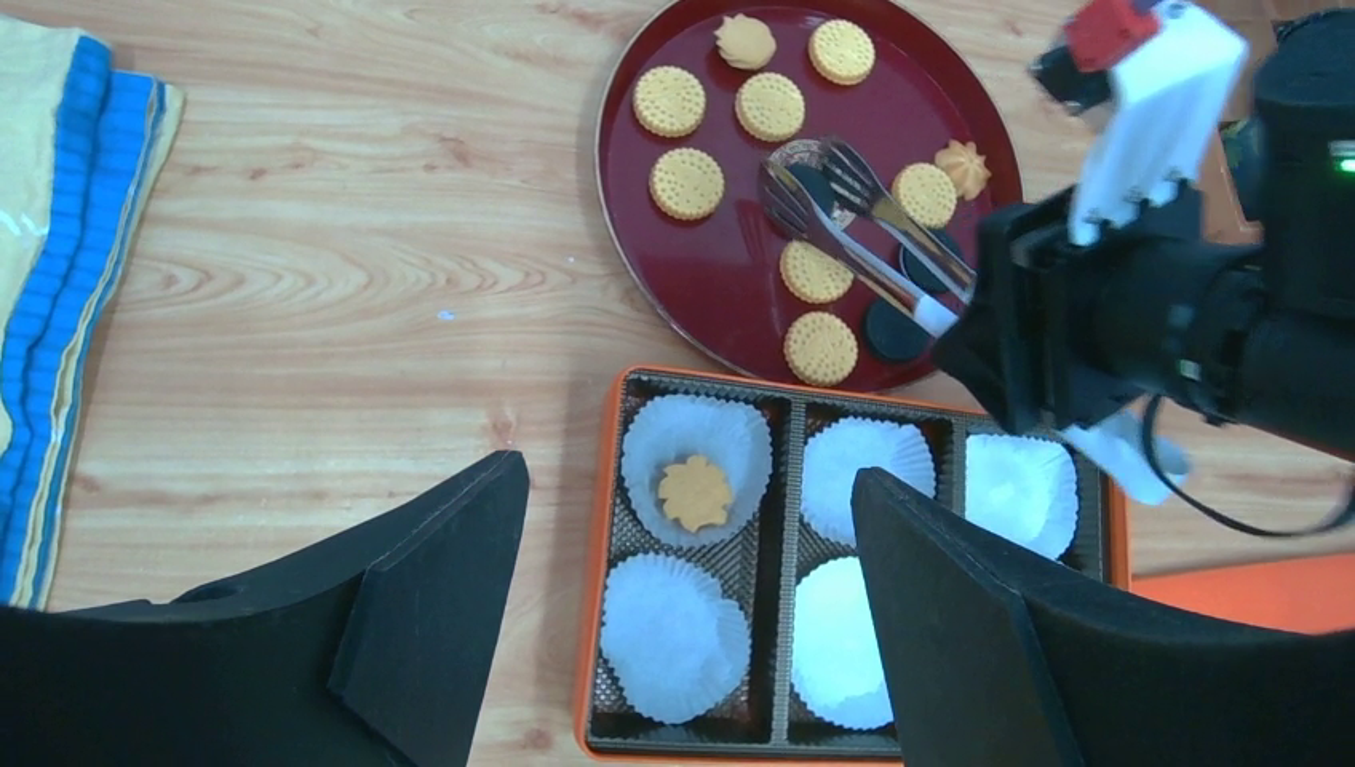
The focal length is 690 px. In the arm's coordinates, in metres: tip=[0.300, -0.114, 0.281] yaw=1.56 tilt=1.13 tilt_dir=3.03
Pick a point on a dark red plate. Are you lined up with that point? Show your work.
Dark red plate: pixel (703, 264)
Where the gripper would land if lowered straight down: (598, 525)
Error right in the picture ≈ 0.061 m
Error up in the picture ≈ 0.169 m
Picture right, in the arm's axes = (cos(yaw), sin(yaw)) = (cos(1.56), sin(1.56)) = (0.011, 1.000)
Picture up, in the arm's axes = (-sin(yaw), cos(yaw)) = (-1.000, 0.011)
Move = error right × picture right + error up × picture up = 0.061 × (0.011, 1.000) + 0.169 × (-1.000, 0.011) = (-0.168, 0.063) m
Goal = tip + move = (0.300, -0.114) + (-0.168, 0.063) = (0.132, -0.051) m
Length of the move = √((-0.168)² + 0.063²) = 0.179 m
Lined up (within 0.02 m)? 0.179 ≥ 0.02, so no
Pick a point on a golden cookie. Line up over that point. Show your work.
Golden cookie: pixel (820, 342)
Where the gripper would land if lowered straight down: (598, 525)
Error right in the picture ≈ 0.137 m
Error up in the picture ≈ 0.120 m
Picture right, in the arm's axes = (cos(yaw), sin(yaw)) = (cos(1.56), sin(1.56)) = (0.011, 1.000)
Picture up, in the arm's axes = (-sin(yaw), cos(yaw)) = (-1.000, 0.011)
Move = error right × picture right + error up × picture up = 0.137 × (0.011, 1.000) + 0.120 × (-1.000, 0.011) = (-0.118, 0.138) m
Goal = tip + move = (0.300, -0.114) + (-0.118, 0.138) = (0.182, 0.024) m
Length of the move = √((-0.118)² + 0.138²) = 0.182 m
Lined up already (within 0.02 m)? 0.182 ≥ 0.02, so no
